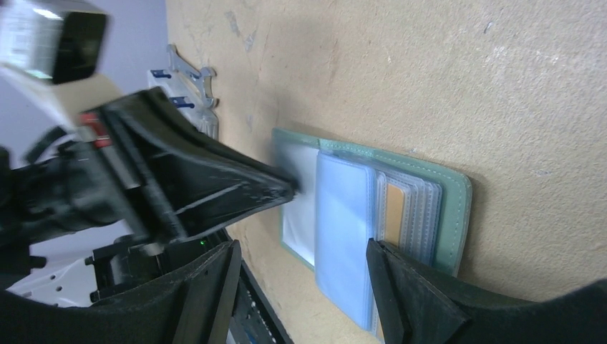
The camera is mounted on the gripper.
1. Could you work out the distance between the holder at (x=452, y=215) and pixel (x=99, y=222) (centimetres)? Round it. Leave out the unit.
22
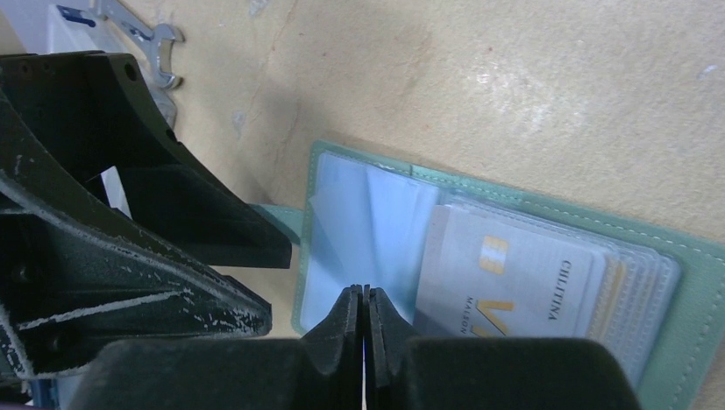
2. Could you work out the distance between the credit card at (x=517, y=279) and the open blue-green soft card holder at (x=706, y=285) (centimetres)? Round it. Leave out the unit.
5
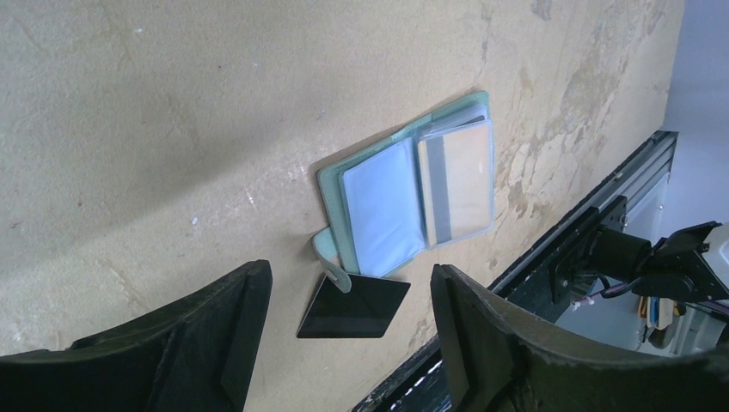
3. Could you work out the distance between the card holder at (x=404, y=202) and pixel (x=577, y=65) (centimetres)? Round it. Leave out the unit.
26
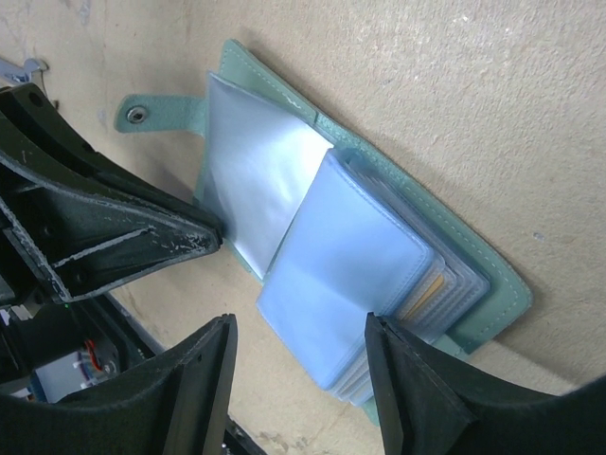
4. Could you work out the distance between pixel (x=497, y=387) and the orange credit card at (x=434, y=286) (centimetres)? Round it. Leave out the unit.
6
